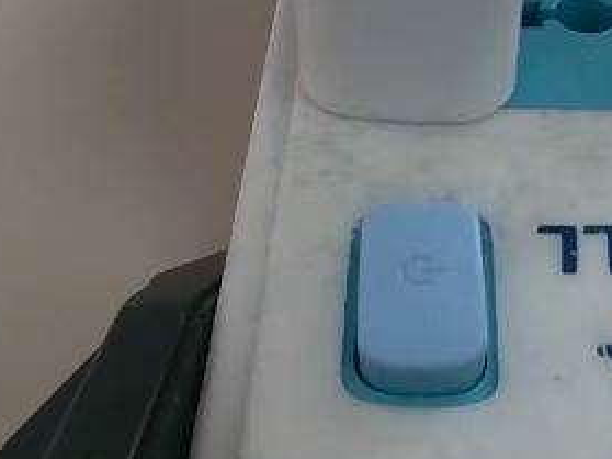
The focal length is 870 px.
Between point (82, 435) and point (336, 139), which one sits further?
point (336, 139)

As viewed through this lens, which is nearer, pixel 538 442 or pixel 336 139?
pixel 538 442

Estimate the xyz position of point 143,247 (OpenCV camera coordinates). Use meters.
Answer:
(-0.022, 0.002, 0.125)

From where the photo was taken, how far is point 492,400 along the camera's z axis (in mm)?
71

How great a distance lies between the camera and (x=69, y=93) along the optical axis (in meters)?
0.147

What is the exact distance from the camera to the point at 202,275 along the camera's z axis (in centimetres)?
9.1

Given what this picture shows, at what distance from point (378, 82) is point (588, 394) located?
3.8 centimetres

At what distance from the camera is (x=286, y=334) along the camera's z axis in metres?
0.077

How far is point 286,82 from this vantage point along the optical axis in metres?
0.099

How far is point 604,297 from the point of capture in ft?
0.247

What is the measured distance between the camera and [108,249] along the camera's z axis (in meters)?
0.125

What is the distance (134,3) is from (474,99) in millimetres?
90

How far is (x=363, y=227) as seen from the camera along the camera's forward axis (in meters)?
0.080

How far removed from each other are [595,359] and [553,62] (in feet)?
0.123

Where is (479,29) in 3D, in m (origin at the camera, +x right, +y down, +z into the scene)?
(0.017, -0.020, 0.083)

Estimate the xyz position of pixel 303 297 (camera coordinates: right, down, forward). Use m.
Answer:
(0.000, 0.006, 0.079)

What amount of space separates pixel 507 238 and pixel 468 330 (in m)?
0.013

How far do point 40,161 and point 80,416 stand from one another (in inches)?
2.92

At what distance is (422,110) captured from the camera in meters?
0.089

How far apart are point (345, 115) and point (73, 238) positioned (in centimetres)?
5.2
